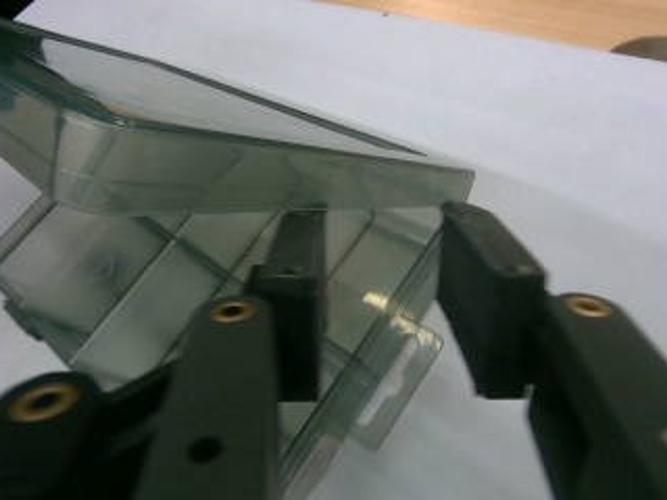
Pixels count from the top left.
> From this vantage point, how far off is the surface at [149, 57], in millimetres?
353
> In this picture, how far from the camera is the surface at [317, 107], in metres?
0.265
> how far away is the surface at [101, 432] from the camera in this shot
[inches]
2.5
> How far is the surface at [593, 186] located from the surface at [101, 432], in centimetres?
19.6
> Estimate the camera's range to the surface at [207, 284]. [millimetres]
217
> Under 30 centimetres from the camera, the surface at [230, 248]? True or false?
True
